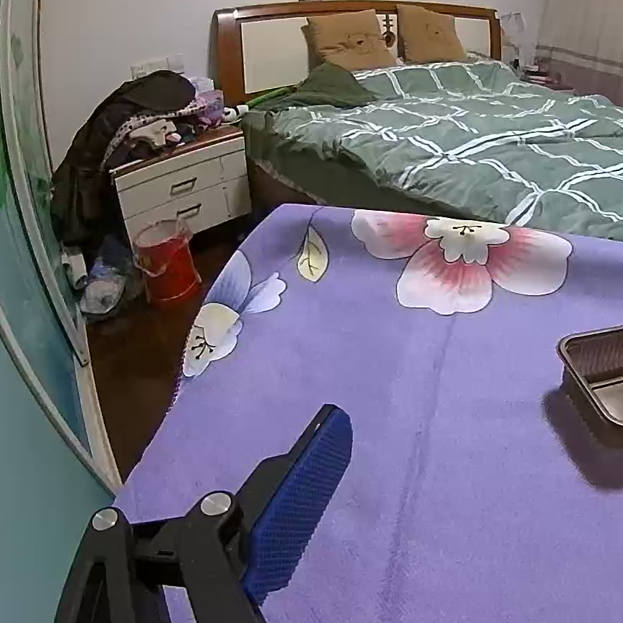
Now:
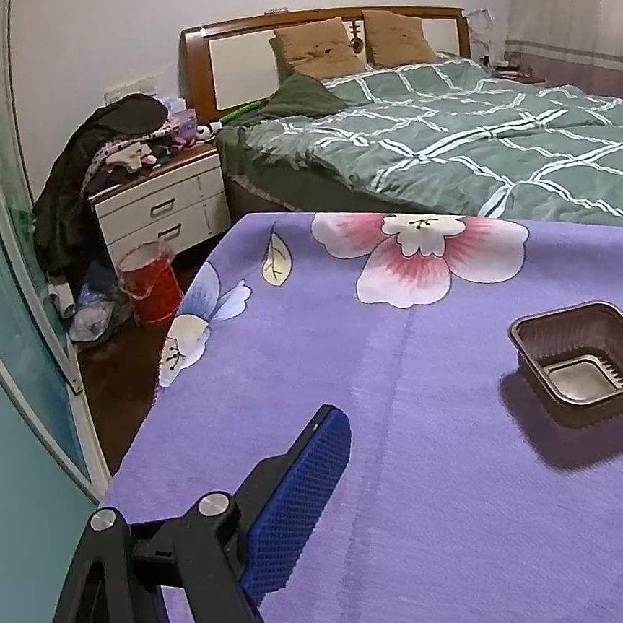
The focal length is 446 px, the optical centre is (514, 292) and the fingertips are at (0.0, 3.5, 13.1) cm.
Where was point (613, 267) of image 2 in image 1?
out of view
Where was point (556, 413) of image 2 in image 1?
[600, 433]
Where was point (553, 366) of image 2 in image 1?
[595, 385]
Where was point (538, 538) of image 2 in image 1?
[576, 556]
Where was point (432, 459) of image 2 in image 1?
[472, 472]
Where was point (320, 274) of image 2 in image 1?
[357, 273]
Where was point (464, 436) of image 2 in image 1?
[505, 450]
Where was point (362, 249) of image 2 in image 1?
[403, 251]
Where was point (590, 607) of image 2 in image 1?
out of view
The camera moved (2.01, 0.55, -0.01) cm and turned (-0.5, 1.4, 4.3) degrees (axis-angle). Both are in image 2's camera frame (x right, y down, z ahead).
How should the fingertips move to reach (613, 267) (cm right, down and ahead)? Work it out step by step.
Match in image 1: out of view, so can't triangulate
Depth by eye ~ 32.3 cm
Right of the camera ~ 7.4 cm
Down from the camera ~ -1.8 cm
Offset = (right, down, depth) - fingertips = (7.4, -1.8, 32.3) - (0.0, 3.5, 13.1) = (7.4, -5.3, 19.2) cm
Between the fingers? no
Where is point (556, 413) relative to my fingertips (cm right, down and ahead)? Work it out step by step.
Match in image 1: (600, 433)
Lens distortion: small
With the camera's turn undone = (600, 433) rotated by (0.5, -1.4, -4.3) degrees = (599, 422)
Disparity in x = 599 - 556 = 43 px
Pixels from centre = 599 - 514 = 85 px
Depth = (focal length * move right - pixels from centre * move ahead) / disparity = (446 * 2.01 - 85 * (-0.01)) / 43 = (896.46 - (-0.85)) / 43 = 897.31 / 43 = 20.9 cm
Right of the camera ~ 2.1 cm
Down from the camera ~ 5.9 cm
Offset = (right, down, depth) - fingertips = (2.1, 5.9, 20.9) - (0.0, 3.5, 13.1) = (2.1, 2.4, 7.8) cm
Between the fingers? no
